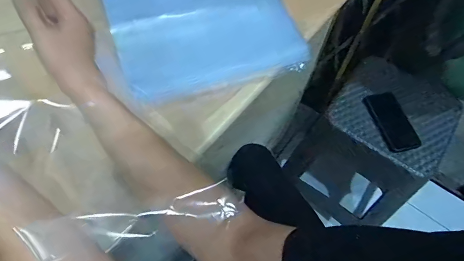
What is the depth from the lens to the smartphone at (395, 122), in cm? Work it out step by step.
Opposite edges: (376, 94), (408, 150)
Real span across the view ≈ 15.0 cm
Apparent span = √((408 − 376)² + (150 − 94)²) = 64 px
Focal length ≈ 340 px
Depth = focal length × real span / apparent span = 340 × 15.0 / 64 = 79.7 cm
